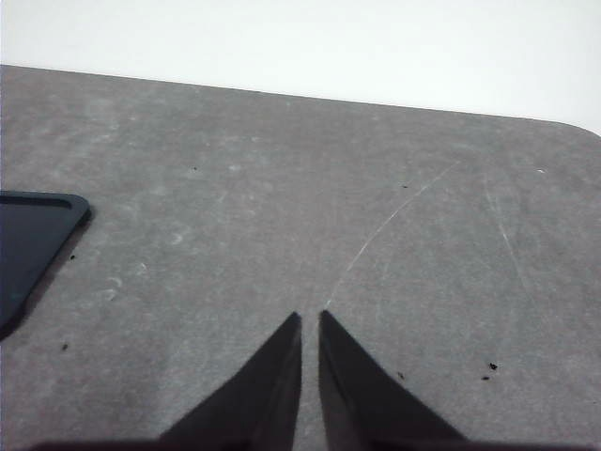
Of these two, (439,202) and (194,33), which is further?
(194,33)

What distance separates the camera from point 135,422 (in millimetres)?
214

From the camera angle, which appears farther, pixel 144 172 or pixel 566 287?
pixel 144 172

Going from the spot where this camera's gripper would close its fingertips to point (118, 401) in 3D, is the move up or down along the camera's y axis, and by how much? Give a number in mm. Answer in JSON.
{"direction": "down", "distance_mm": 63}

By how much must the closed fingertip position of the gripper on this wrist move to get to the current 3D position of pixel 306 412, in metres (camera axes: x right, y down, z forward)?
(-0.002, 0.072, 0.106)

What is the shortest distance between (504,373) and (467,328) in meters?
0.038

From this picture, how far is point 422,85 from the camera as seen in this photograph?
0.675 metres

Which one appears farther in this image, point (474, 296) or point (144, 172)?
point (144, 172)

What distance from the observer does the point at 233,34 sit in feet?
2.072

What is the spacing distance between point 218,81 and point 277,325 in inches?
19.76

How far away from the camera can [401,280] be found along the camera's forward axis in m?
0.330

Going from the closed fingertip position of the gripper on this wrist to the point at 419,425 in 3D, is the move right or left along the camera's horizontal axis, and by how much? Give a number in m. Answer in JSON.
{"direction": "right", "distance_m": 0.017}

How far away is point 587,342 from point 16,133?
567 millimetres

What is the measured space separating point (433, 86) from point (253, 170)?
37.6cm

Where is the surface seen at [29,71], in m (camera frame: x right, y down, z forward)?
(-0.419, -0.230, 0.637)

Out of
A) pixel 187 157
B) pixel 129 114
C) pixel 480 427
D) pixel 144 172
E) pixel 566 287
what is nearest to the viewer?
pixel 480 427

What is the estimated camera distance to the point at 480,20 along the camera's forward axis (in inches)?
24.58

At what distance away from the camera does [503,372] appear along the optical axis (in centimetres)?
26.7

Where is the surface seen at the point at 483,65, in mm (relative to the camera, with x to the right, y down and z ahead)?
(271, -246, 659)

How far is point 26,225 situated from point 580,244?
482mm

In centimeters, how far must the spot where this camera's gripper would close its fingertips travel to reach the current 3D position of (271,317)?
16.5

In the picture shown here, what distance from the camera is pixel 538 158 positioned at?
58.1cm

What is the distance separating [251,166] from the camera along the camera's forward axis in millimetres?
462

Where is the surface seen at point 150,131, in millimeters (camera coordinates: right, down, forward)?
(-189, -112, 509)

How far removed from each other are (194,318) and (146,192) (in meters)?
0.169

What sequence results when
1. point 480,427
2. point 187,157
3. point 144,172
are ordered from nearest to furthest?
1. point 480,427
2. point 144,172
3. point 187,157

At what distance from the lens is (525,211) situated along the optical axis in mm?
447
